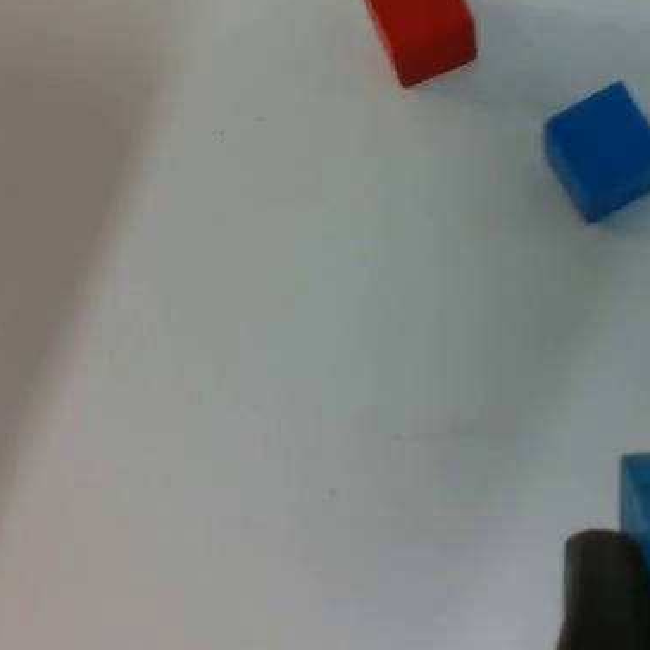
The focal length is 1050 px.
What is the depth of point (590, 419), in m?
0.340
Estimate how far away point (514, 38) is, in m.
0.374
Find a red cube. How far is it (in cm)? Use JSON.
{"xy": [423, 19], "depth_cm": 34.6}
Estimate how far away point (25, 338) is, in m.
0.355
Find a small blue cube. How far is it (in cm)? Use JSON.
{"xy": [607, 157], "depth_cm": 33.2}
